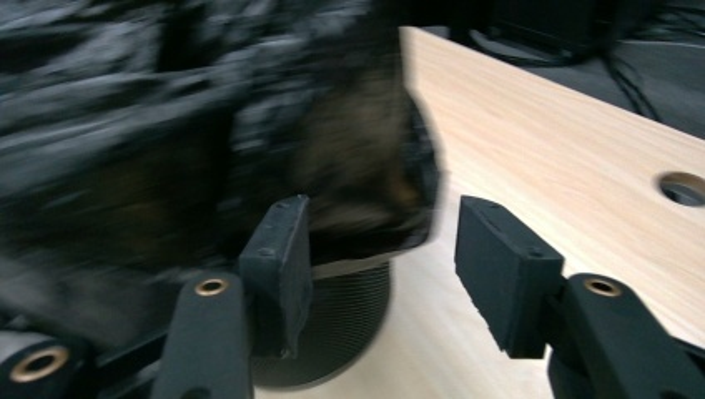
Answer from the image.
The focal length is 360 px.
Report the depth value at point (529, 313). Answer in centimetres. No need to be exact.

7

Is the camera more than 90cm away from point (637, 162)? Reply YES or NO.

NO.

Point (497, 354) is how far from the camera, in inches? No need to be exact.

11

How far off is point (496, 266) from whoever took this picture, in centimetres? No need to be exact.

8

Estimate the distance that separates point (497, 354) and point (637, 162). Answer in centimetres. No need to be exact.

28

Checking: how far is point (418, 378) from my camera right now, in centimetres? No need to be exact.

28

